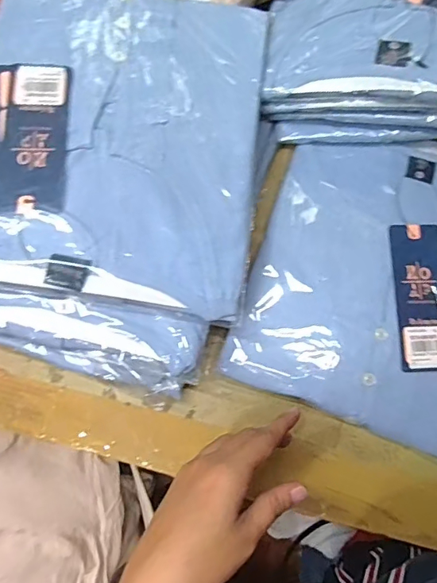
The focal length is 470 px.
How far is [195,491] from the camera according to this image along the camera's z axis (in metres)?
0.283

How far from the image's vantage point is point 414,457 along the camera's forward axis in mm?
377

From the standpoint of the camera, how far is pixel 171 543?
267mm

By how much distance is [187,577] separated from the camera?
0.262 meters

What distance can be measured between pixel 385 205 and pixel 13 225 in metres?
0.288

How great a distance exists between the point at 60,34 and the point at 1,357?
0.865 ft

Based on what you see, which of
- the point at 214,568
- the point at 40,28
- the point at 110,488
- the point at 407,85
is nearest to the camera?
the point at 214,568

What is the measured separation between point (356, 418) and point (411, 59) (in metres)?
0.280

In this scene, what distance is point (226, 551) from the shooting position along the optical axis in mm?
269

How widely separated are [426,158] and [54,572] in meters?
0.614

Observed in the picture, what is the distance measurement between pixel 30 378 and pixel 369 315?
11.15 inches

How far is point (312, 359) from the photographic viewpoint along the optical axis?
36.8 centimetres

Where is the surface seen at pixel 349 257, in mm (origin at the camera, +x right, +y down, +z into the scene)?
(109, -28, 382)

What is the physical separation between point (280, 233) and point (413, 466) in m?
0.220

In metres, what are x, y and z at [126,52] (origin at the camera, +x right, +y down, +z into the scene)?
(-0.070, -0.188, 0.368)

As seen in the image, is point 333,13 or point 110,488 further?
point 110,488

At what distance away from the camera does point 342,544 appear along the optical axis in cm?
47.4

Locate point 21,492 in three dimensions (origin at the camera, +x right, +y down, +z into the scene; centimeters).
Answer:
(-22.2, 22.8, 57.8)

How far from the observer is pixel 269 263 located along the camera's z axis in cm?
39.7

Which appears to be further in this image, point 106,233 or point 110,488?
point 110,488

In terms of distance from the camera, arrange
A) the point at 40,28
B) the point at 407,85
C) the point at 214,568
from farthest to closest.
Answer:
the point at 40,28 → the point at 407,85 → the point at 214,568

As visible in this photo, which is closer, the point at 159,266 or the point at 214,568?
the point at 214,568

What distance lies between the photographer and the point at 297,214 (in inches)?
15.86
